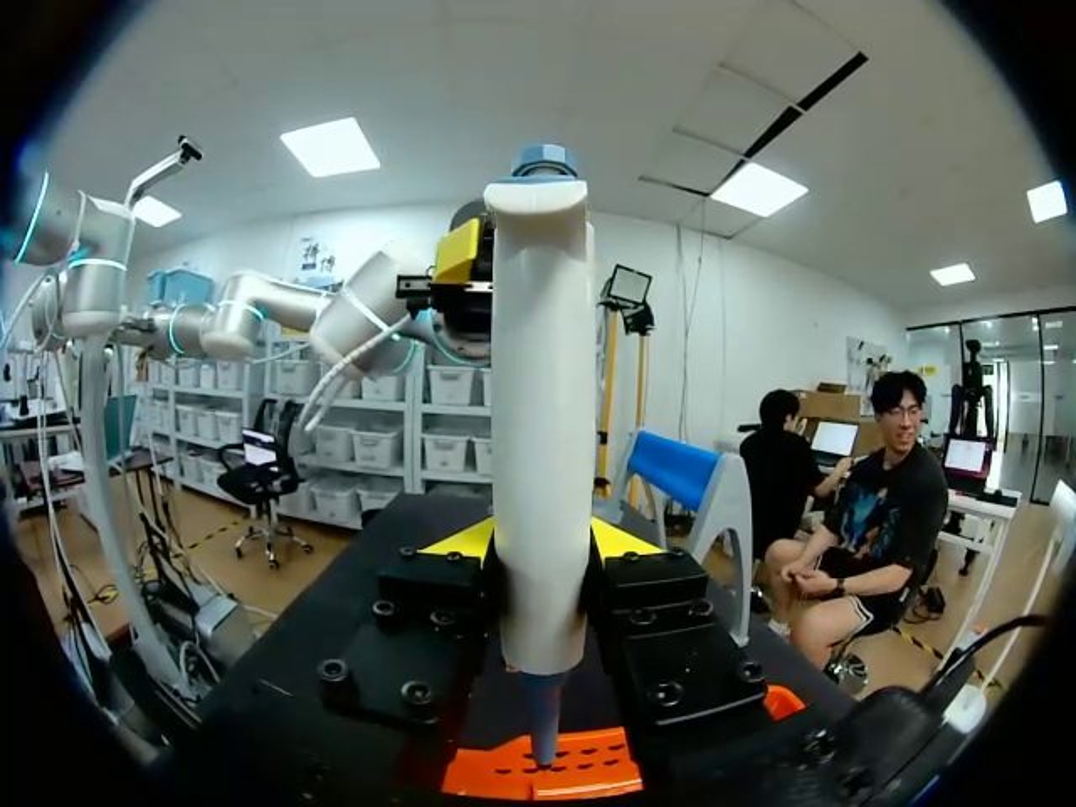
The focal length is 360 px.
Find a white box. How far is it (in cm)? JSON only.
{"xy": [449, 382], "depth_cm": 211.0}
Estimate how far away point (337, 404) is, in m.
2.049
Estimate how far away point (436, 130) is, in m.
1.679
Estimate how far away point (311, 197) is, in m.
2.239
